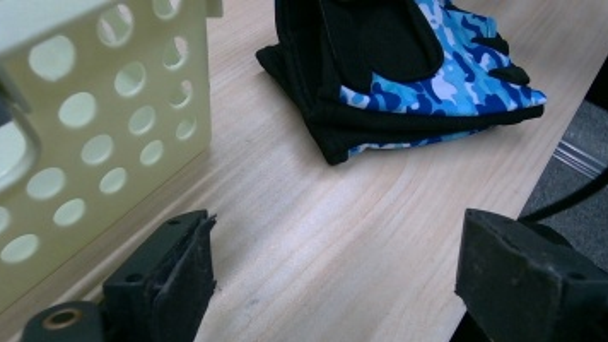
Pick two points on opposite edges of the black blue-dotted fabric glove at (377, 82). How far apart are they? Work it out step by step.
Physical size: about 11.9 cm
Edge pixels: (279, 82), (528, 82)
Size in the image = 528 - 279 = 249 px
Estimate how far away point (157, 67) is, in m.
0.100
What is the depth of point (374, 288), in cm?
13.2
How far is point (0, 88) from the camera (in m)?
0.060
